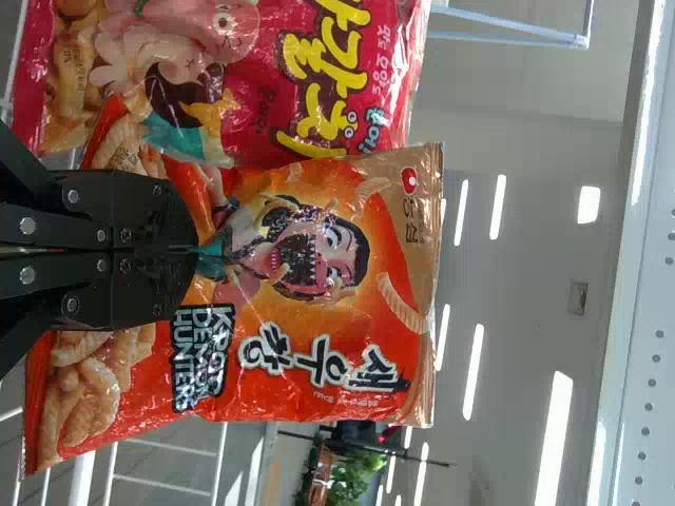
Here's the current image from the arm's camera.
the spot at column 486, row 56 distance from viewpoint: 50.5 inches
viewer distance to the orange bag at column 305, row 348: 8.5 inches
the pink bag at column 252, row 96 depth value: 8.8 inches
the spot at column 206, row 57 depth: 8.3 inches
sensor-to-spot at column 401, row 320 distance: 8.7 inches
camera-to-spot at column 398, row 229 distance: 8.6 inches
